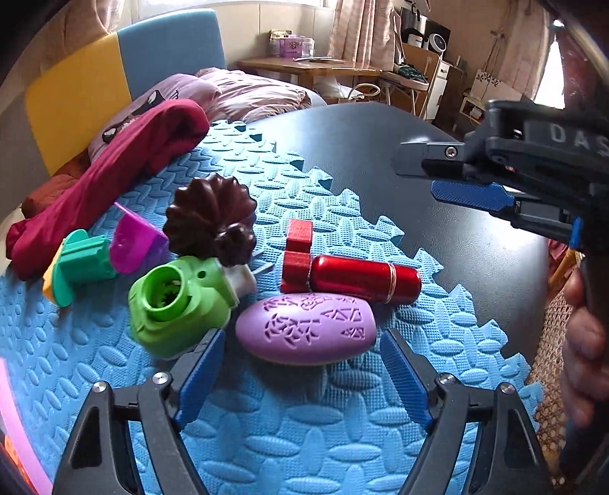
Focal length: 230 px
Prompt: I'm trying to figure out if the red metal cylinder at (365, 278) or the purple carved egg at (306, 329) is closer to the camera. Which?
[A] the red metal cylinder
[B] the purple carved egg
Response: B

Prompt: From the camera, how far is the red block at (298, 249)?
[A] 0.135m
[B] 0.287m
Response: A

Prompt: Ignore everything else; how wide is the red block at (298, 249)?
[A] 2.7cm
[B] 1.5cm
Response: B

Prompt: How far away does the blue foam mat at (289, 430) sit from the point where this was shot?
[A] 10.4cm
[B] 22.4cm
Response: A

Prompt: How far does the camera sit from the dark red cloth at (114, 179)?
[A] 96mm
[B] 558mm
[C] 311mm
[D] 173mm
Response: D

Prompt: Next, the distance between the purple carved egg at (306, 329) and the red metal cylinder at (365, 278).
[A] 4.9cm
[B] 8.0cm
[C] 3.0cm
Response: A

